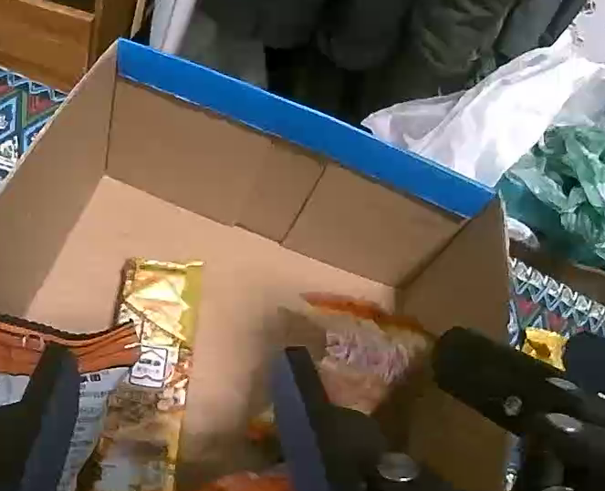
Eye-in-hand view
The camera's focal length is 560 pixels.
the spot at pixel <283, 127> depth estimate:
289mm
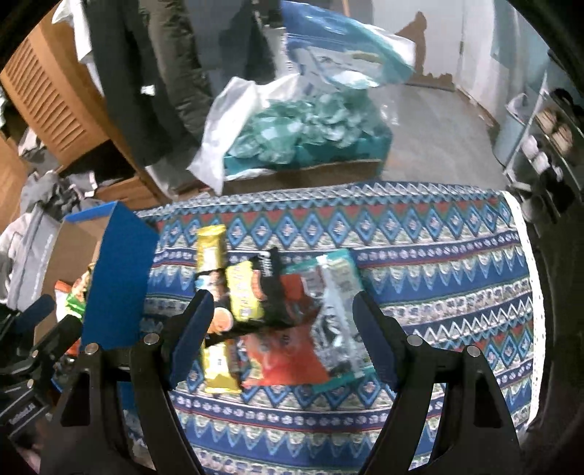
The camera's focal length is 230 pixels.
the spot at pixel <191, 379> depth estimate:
228mm
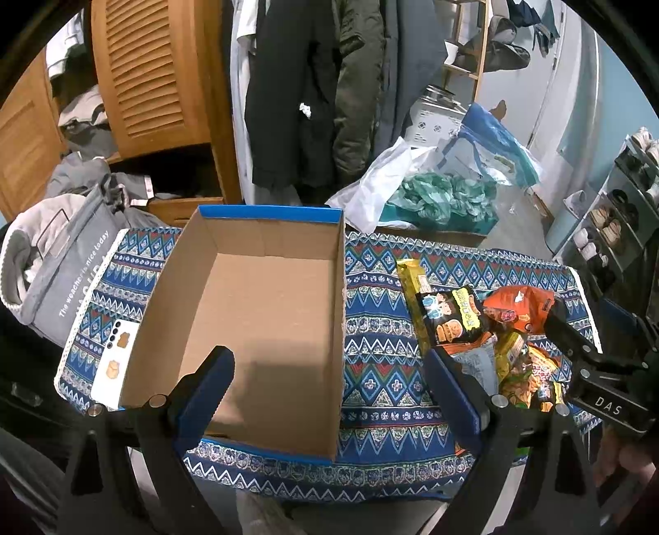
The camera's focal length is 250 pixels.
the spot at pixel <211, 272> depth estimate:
406mm
